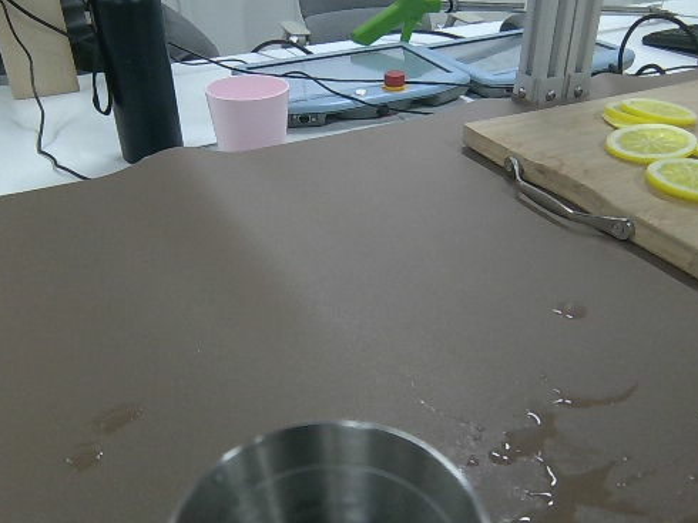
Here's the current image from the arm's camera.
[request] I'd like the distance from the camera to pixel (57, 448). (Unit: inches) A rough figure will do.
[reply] Roughly 10 inches from the viewpoint.
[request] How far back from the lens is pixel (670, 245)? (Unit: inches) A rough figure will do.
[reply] It's about 15 inches away.
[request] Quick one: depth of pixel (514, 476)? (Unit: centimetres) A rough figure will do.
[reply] I'd estimate 25 centimetres.
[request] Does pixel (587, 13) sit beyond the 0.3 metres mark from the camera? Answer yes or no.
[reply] Yes
